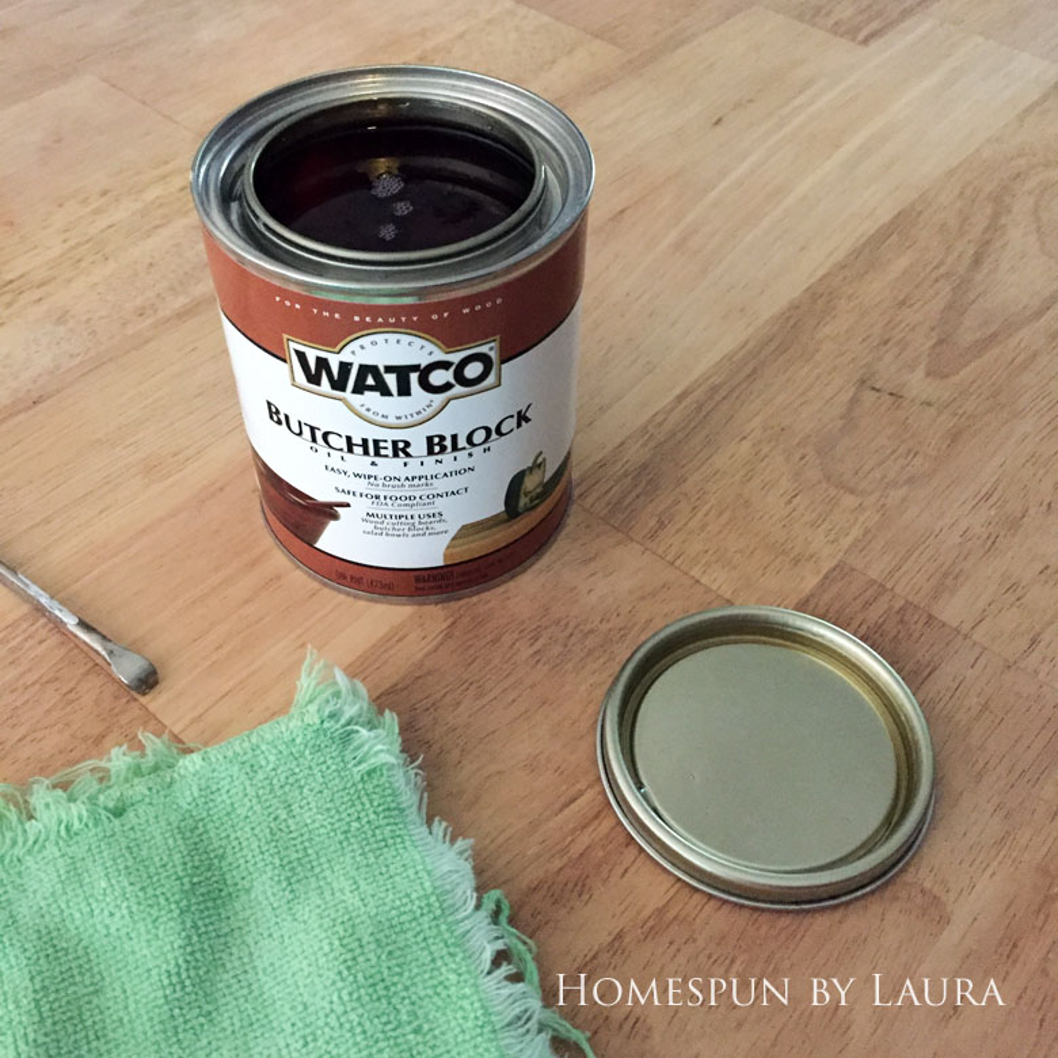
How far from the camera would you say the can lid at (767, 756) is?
Approximately 40.9 centimeters

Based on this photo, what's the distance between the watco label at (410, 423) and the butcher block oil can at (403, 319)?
Approximately 3.0 centimeters

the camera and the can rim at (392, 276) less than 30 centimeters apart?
No

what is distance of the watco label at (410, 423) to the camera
Approximately 39.5 centimeters

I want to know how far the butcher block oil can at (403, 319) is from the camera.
Approximately 37.3 centimeters

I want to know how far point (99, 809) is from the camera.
Approximately 39.1 centimeters

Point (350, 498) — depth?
Approximately 41.6 centimeters

